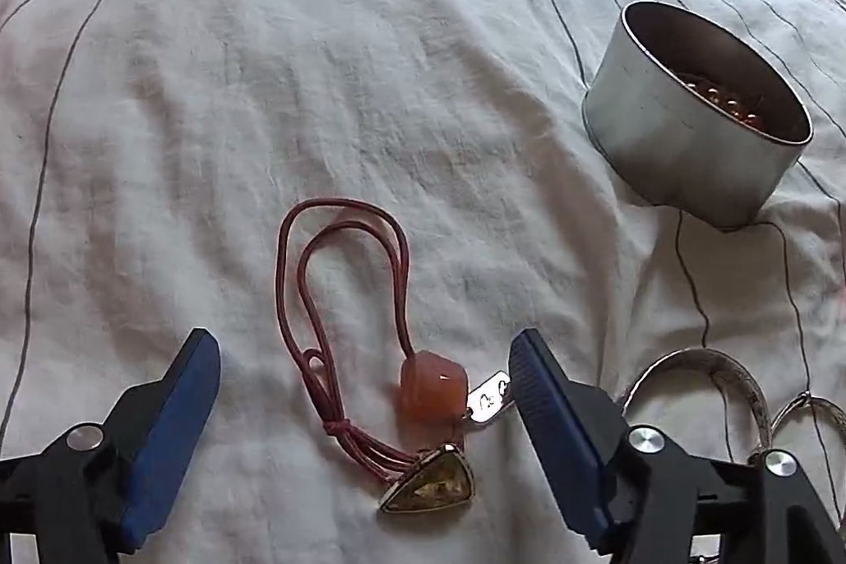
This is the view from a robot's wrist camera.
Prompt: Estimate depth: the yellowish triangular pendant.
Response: Around 4 inches.

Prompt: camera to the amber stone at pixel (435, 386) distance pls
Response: Around 4 inches.

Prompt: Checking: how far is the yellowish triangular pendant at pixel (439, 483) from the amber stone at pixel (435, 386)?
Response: Around 1 inch.

